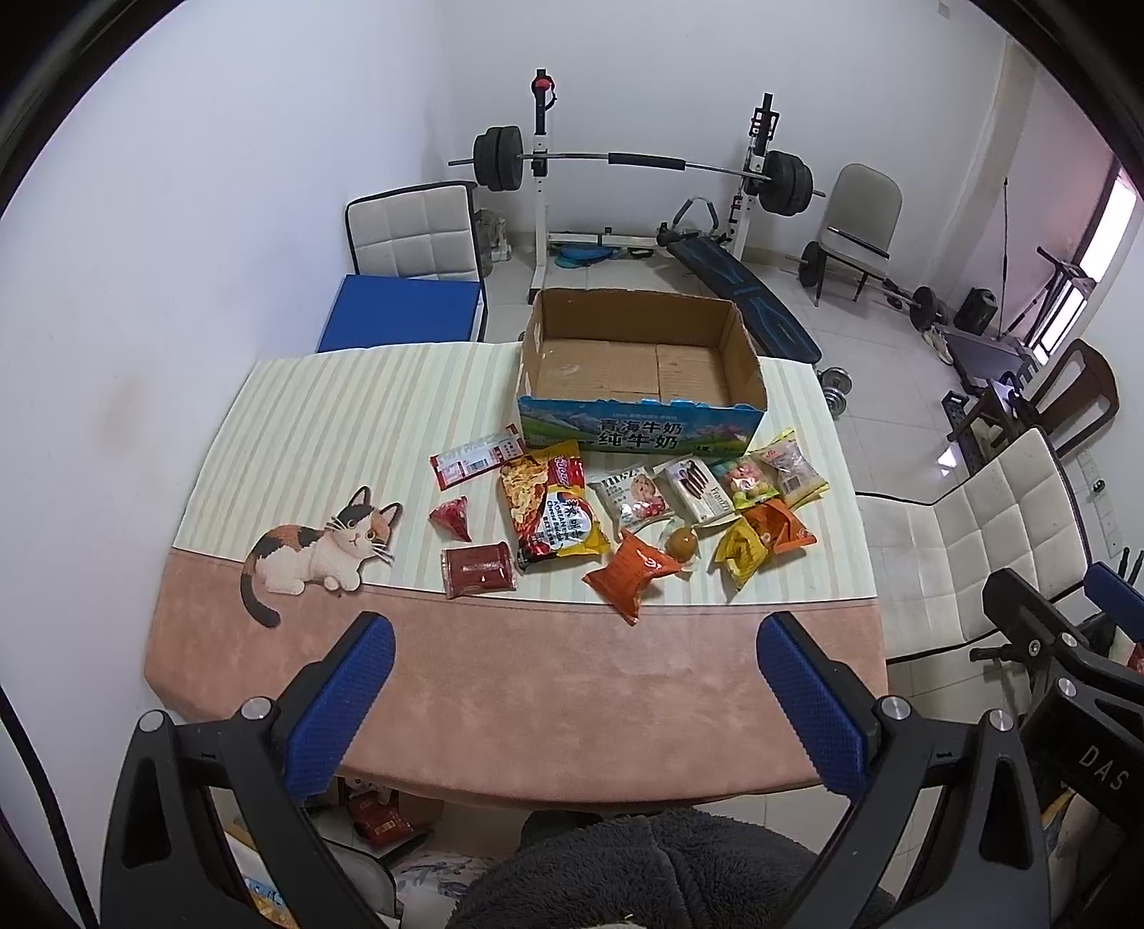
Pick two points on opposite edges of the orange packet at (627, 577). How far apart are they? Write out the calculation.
Actual size ≈ 8.9 cm
Opposite edges: (608, 601), (653, 547)
Size in the image = √((653 - 608)² + (601 - 547)²) = 70 px
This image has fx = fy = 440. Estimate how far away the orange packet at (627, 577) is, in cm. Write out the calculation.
Depth = focal length × actual size / size in the image = 440 × 8.9 / 70 = 55.9 cm
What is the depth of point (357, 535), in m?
0.586
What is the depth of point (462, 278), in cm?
124.2
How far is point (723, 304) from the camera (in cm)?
67.8
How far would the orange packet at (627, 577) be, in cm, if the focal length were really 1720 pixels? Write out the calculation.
Depth = focal length × actual size / size in the image = 1720 × 8.9 / 70 = 218.7 cm
